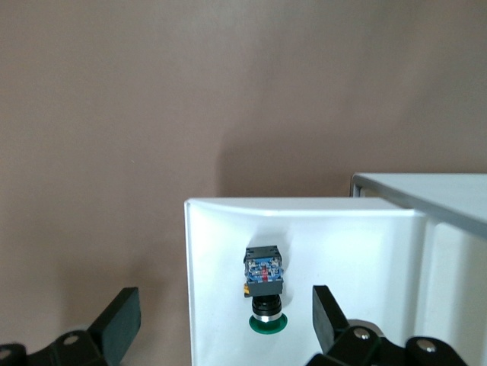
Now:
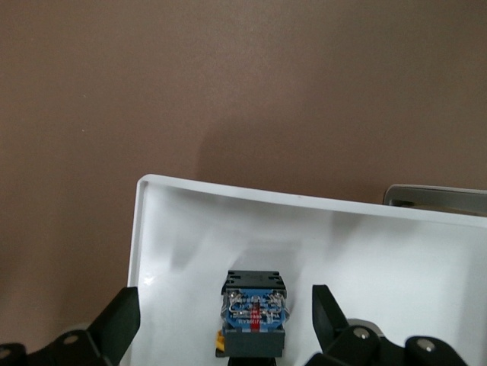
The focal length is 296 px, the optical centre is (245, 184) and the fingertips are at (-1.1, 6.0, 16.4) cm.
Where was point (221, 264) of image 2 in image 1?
[241, 243]
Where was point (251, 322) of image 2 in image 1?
[262, 277]
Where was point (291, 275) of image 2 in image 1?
[284, 246]
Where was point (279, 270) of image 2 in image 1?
[277, 244]
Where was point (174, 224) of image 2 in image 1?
[209, 225]
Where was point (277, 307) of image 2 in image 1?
[276, 267]
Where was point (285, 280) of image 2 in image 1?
[281, 250]
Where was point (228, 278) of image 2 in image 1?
[246, 253]
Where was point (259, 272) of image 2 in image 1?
[265, 247]
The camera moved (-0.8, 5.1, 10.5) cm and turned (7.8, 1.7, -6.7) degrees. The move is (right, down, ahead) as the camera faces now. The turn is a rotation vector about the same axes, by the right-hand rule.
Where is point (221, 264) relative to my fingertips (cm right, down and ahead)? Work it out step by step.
In image 1: (241, 243)
Lens distortion: small, but the point shifts too little to triangulate reliably
Depth by eye ≈ 18.5 cm
Right of the camera = (x - centre x) * depth / focal length = (221 - 245) * 18.5 / 296 = -1.5 cm
Down from the camera = (y - centre y) * depth / focal length = (264 - 184) * 18.5 / 296 = 5.0 cm
Offset = (right, down, depth) - fingertips = (-1.5, 5.0, 18.5) - (-1.1, 6.0, 16.4) = (-0.4, -1.0, 2.1) cm
Between the fingers? no
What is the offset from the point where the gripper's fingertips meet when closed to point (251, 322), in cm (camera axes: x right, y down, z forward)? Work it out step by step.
In image 1: (262, 277)
Lens distortion: small
Without the rotation = (262, 277) rotated by (-7.8, -1.7, 6.7) degrees = (240, 324)
Disparity in x = 240 - 251 = -11 px
Pixels from centre = 240 - 245 = -5 px
Depth = (focal length * move right - pixels from centre * move ahead) / disparity = (296 * (-0.8) - (-5) * 10.5) / (-11) = (-236.8 - (-52.5)) / (-11) = -184.3 / (-11) = 16.8 cm
Right of the camera = (x - centre x) * depth / focal length = (251 - 245) * 16.8 / 296 = 0.3 cm
Down from the camera = (y - centre y) * depth / focal length = (322 - 184) * 16.8 / 296 = 7.8 cm
Offset = (right, down, depth) - fingertips = (0.3, 7.8, 16.8) - (-1.1, 6.0, 16.4) = (1.4, 1.8, 0.4) cm
Between the fingers? no
